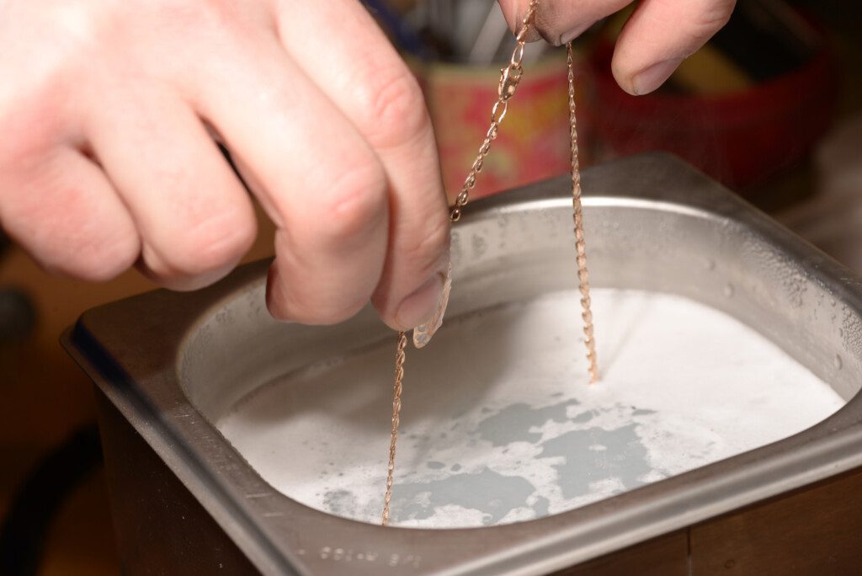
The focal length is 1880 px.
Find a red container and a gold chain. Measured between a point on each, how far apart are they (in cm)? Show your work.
Red container: at (717, 120), depth ~ 70.4 cm
Gold chain: at (578, 231), depth ~ 43.0 cm
Gap across the image ~ 8.8 cm
Depth gap = 70.4 - 43.0 = 27.4 cm
Total distance = sqrt(gap across the image**2 + depth gap**2) = sqrt(8.8**2 + 27.4**2) = 28.8 cm
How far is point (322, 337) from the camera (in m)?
0.443
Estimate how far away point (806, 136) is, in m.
0.729
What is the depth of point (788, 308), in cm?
42.8
